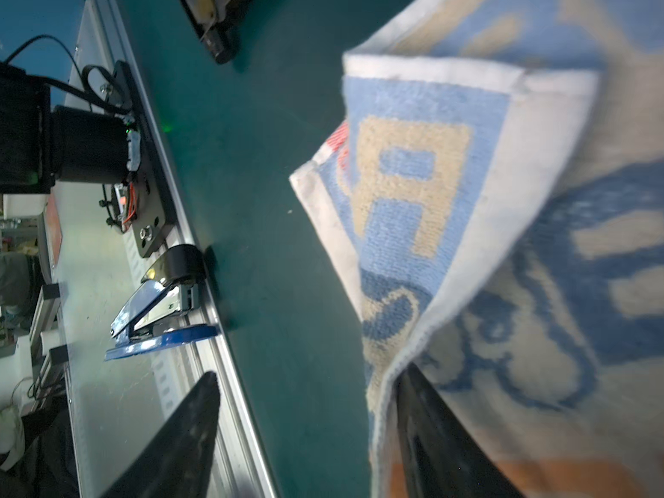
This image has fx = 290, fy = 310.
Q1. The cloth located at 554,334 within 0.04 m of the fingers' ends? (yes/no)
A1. no

